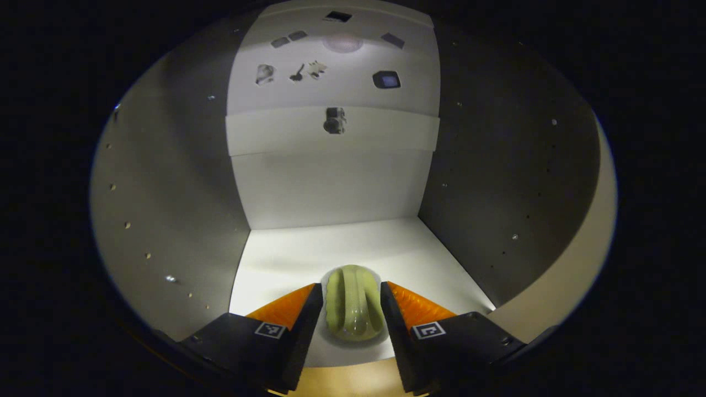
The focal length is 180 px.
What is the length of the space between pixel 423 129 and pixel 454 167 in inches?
3.93

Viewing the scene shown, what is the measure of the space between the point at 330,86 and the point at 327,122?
0.070 meters

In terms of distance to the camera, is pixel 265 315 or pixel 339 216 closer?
pixel 265 315

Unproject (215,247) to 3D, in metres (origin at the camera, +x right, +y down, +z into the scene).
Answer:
(-0.185, 0.073, 0.181)

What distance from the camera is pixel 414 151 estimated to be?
312 mm

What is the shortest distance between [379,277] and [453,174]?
0.231 metres

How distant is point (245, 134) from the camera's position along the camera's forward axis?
22.1 centimetres

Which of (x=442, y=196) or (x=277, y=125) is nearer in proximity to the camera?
(x=277, y=125)

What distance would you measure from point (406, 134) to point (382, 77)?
0.125 meters

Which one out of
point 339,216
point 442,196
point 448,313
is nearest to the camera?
point 448,313

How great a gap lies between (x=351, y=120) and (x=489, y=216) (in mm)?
267

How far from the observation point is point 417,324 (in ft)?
0.249

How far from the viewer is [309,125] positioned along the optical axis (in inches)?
9.65

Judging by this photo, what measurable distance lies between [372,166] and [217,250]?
0.295 metres

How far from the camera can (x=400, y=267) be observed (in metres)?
0.264

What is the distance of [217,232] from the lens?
0.193 meters

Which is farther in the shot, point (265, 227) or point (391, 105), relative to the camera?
point (265, 227)

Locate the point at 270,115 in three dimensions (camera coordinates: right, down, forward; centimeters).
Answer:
(-12.3, -14.6, 21.8)

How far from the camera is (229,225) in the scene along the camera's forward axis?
0.233 metres

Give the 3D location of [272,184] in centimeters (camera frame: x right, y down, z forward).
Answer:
(-13.6, -3.1, 28.1)

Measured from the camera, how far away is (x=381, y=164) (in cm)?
31.2

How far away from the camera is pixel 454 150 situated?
0.837 feet

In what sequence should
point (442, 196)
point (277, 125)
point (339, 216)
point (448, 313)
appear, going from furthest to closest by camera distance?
1. point (339, 216)
2. point (442, 196)
3. point (277, 125)
4. point (448, 313)
